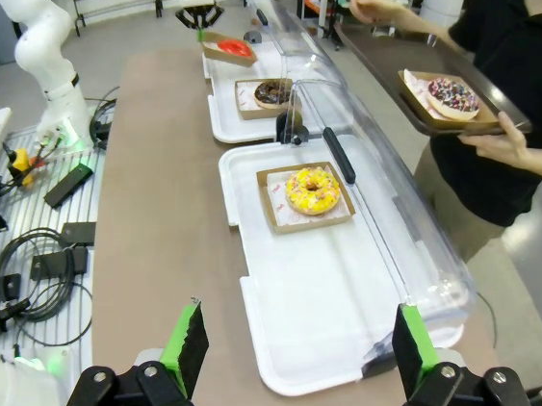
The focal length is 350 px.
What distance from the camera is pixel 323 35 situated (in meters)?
3.092

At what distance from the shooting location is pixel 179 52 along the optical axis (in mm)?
1016

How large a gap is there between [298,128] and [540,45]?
1.549 feet

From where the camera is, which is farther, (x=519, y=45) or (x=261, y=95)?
(x=261, y=95)

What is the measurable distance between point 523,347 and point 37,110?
3.552 metres

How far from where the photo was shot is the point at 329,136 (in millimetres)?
430

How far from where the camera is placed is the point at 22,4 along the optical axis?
0.566 m

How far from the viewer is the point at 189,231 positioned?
0.582 m

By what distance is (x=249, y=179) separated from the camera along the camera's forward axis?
25.38 inches

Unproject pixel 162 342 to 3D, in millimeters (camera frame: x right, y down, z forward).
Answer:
(-157, 198, 456)

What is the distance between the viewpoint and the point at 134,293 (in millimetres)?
505

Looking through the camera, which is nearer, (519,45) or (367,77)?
(519,45)

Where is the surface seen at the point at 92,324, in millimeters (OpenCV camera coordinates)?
(-275, 183, 467)

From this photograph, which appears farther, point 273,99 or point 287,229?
point 273,99

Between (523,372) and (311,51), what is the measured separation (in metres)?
1.587

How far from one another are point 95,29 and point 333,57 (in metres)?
2.643

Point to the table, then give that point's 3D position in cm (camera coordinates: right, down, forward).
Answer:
(158, 210), at (-20.3, 1.2, 61.0)

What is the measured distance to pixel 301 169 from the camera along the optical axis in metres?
0.627
